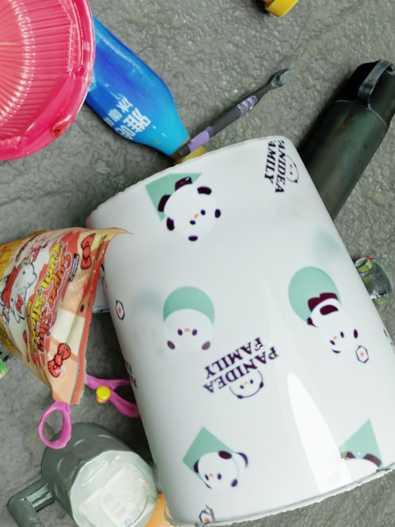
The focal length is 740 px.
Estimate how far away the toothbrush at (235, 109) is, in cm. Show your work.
Edge pixels: (175, 158), (292, 69)
Real size parallel to the image plane ≈ 14.1 cm
Apparent size = sqrt((292 - 175)^2 + (158 - 69)^2) = 147 px
Distance = focal length * real size / apparent size = 740 * 14.1 / 147 = 71.0 cm
